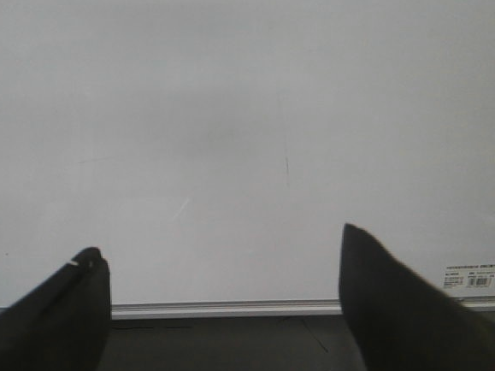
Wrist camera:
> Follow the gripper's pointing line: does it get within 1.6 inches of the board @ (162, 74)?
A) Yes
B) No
B
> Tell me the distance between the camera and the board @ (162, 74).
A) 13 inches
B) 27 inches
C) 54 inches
A
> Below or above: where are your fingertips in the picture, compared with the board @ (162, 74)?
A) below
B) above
A
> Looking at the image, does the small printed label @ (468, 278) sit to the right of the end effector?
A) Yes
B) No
A
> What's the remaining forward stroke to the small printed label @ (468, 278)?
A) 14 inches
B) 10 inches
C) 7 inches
B
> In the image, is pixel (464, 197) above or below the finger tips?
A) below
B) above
B
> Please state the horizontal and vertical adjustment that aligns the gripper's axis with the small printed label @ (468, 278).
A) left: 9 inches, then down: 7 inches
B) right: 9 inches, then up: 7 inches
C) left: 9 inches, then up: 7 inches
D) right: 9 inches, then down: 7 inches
D
